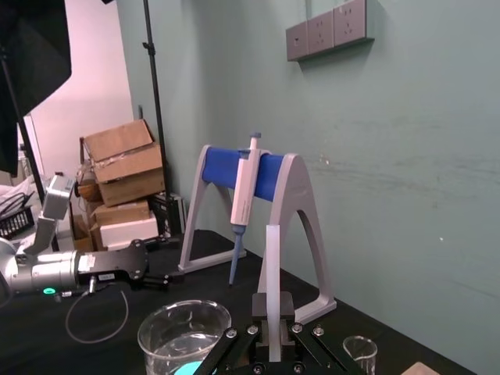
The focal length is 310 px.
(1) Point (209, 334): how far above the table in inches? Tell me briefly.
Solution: Relative to the table, the height of point (209, 334) is 3.2 in.
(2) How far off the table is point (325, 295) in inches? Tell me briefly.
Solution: Measured up from the table, point (325, 295) is at 1.0 in.
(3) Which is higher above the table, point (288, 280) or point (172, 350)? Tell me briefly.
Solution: The one that's higher is point (172, 350).
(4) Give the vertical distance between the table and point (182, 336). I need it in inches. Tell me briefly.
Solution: Relative to the table, the height of point (182, 336) is 3.2 in.
